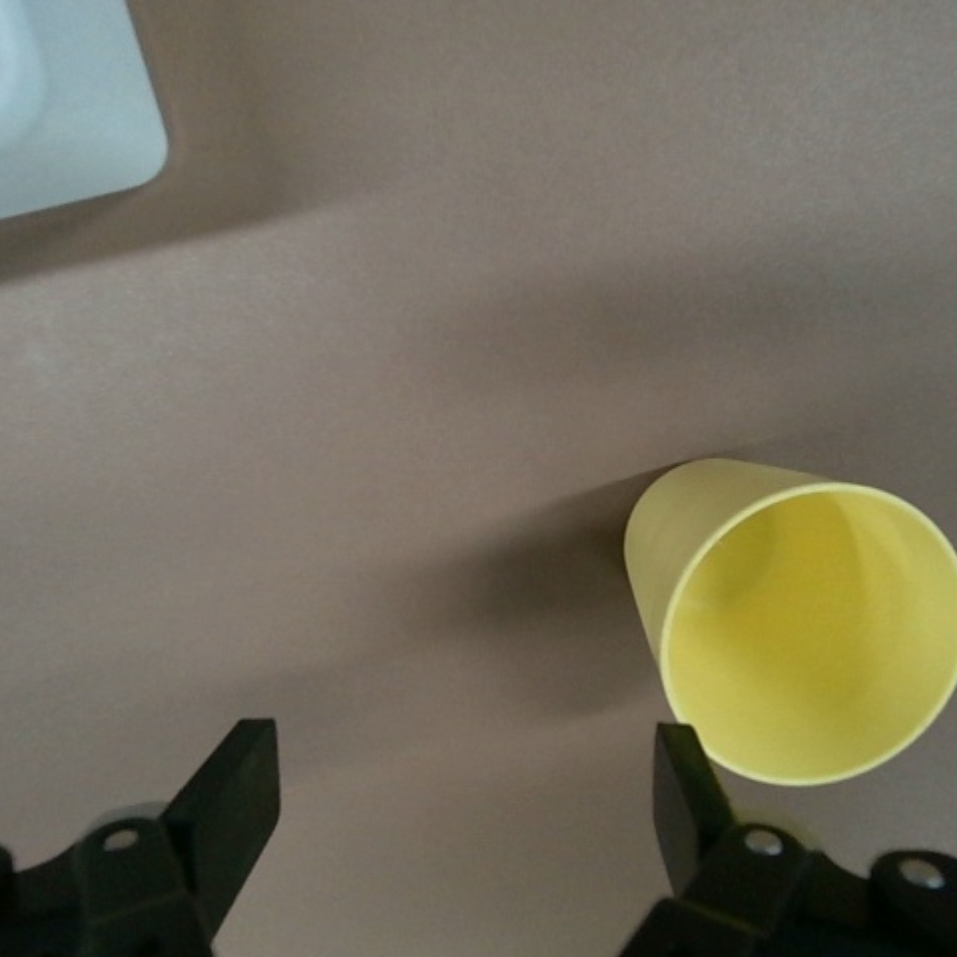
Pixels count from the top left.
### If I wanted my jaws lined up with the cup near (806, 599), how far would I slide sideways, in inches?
Right: 3.9in

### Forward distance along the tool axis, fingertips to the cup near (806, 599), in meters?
~0.075m

